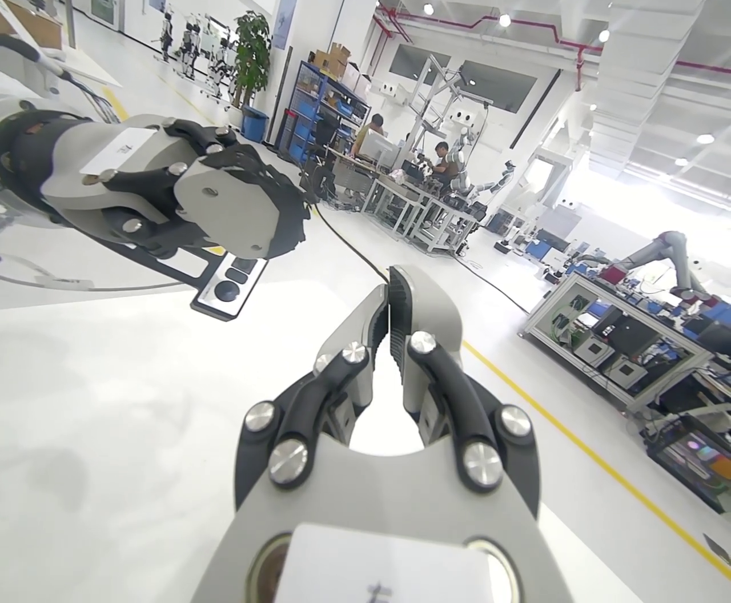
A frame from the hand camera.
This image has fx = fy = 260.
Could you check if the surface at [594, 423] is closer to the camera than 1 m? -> no
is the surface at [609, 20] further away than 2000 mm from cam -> yes
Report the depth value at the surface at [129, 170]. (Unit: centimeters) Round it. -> 13 cm
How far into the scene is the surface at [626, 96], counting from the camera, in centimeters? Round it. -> 394 cm
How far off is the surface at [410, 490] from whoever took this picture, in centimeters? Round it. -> 5 cm
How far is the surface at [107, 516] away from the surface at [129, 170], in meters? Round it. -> 0.32 m
